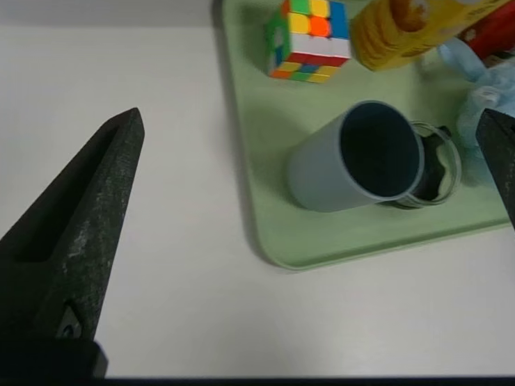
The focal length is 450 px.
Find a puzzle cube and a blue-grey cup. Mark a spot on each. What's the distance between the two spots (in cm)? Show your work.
Puzzle cube: pixel (306, 30), depth ≈ 37.9 cm
Blue-grey cup: pixel (371, 136), depth ≈ 35.7 cm
Gap in the image plane ≈ 10.3 cm
Depth gap = 37.9 - 35.7 = 2.2 cm
Straight-line distance = √(gap in the image plane² + depth gap²) = √(10.3² + 2.2²) = 10.5 cm
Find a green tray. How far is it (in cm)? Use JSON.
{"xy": [310, 238], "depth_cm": 39.0}
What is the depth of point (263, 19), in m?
0.433
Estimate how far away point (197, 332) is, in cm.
33.9
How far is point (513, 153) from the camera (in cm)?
10.3
